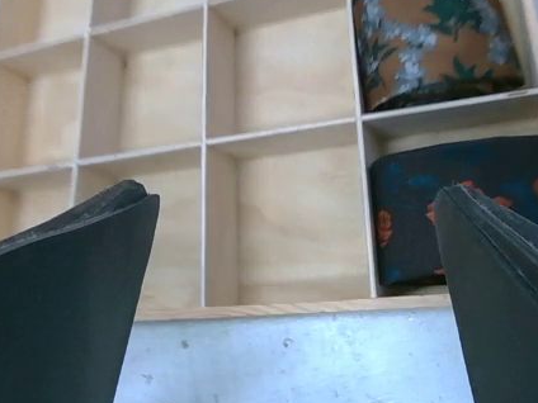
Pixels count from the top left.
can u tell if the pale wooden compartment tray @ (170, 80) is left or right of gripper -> left
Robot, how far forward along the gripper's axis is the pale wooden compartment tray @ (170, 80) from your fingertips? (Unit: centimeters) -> 24.2 centimeters
